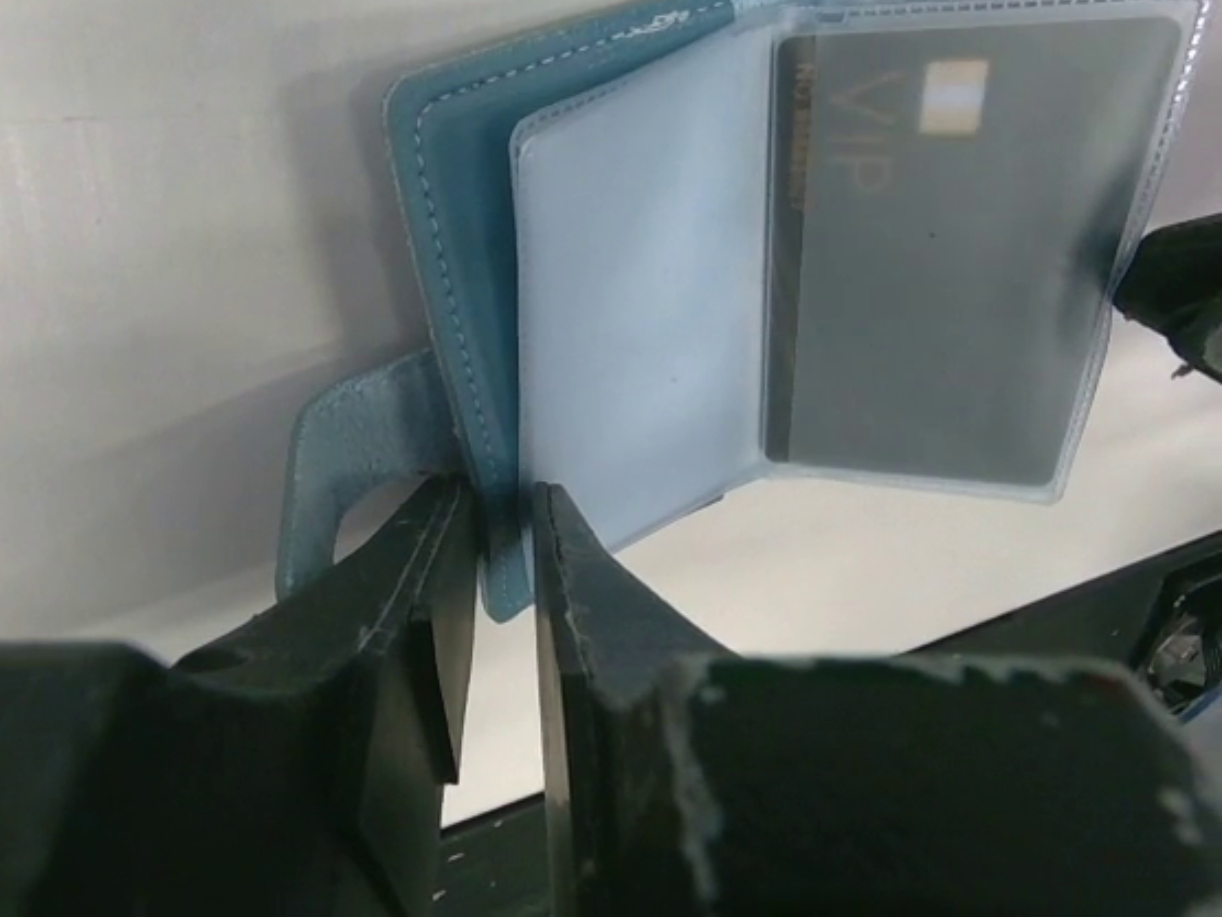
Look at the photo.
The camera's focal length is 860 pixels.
Is the dark card @ [961, 168] less or more of a hazard to an arm working on the left side of the view than to one on the right? less
If this photo were rotated 180 degrees, which side would the dark card @ [961, 168] be on, right or left? left
